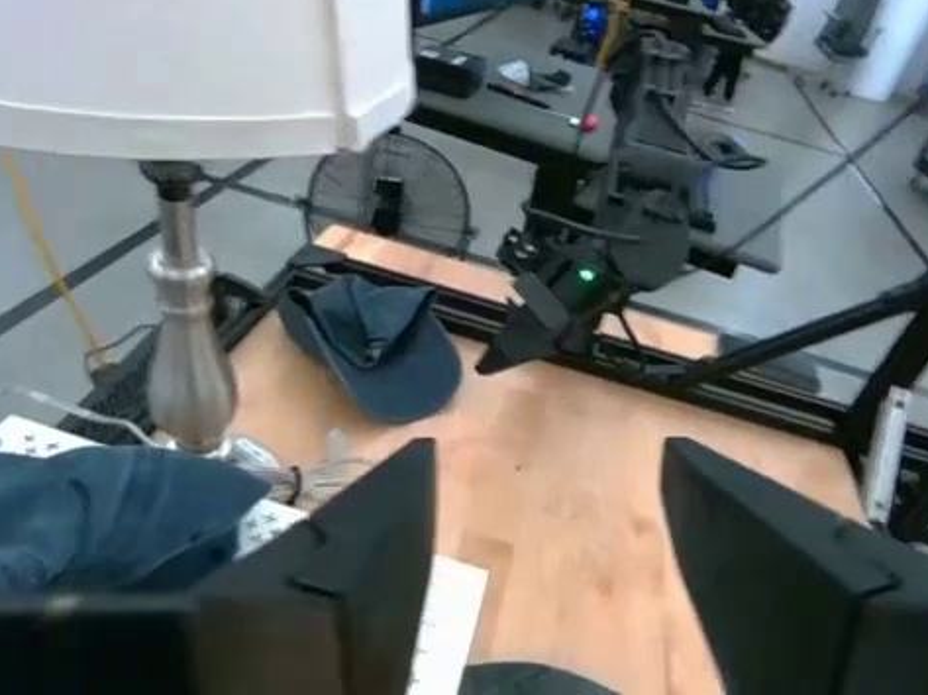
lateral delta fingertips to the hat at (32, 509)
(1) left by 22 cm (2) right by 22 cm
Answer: (1) left by 22 cm
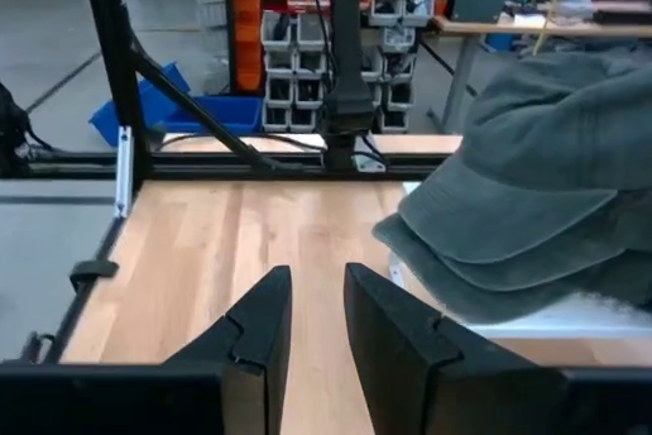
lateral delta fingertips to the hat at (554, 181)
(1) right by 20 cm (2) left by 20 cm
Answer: (1) right by 20 cm
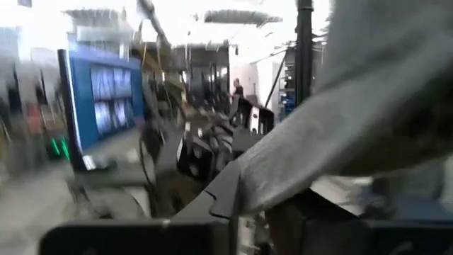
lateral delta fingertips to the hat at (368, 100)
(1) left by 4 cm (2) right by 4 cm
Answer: (2) right by 4 cm
